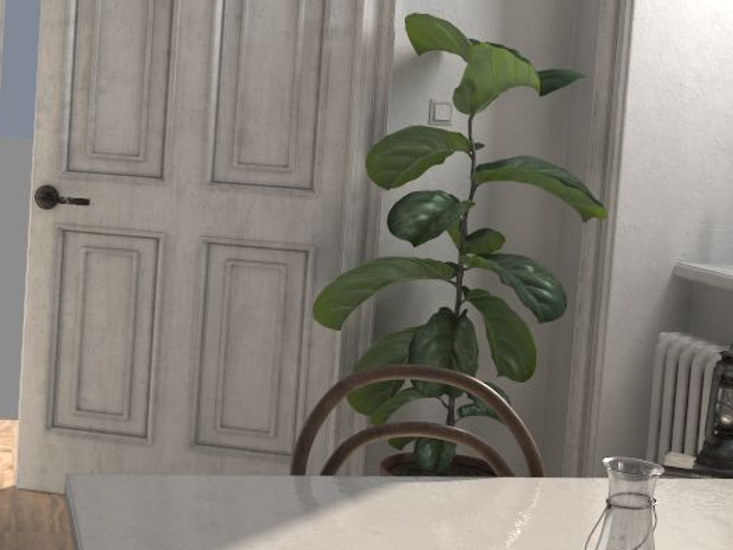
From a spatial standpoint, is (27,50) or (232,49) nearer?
(232,49)

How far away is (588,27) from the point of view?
3924 mm

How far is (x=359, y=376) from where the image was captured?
6.44 ft

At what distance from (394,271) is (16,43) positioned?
4172 centimetres

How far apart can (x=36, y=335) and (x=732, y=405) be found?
2240 mm

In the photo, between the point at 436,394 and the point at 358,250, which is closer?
the point at 436,394

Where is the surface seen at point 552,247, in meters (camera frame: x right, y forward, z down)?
(0.60, 4.09, -0.09)

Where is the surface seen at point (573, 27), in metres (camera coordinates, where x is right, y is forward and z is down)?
(0.66, 4.01, -0.79)

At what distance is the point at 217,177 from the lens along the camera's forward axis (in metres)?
3.93

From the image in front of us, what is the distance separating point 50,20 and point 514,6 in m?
1.49

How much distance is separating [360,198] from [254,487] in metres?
2.20

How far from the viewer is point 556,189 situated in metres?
3.58

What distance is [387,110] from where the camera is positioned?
12.5 feet

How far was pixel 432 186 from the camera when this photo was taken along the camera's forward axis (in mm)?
3946

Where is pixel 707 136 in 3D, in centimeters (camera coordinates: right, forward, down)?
(101, 379, -42)

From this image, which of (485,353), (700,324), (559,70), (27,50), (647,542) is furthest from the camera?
(27,50)

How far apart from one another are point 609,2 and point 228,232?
136 cm

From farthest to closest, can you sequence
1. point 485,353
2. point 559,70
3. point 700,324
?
point 485,353, point 700,324, point 559,70

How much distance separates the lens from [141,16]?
3902 mm

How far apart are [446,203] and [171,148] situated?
38.1 inches

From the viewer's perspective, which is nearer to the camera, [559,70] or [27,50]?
[559,70]

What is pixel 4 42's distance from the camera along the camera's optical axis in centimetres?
4251

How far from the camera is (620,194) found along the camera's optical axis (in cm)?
373
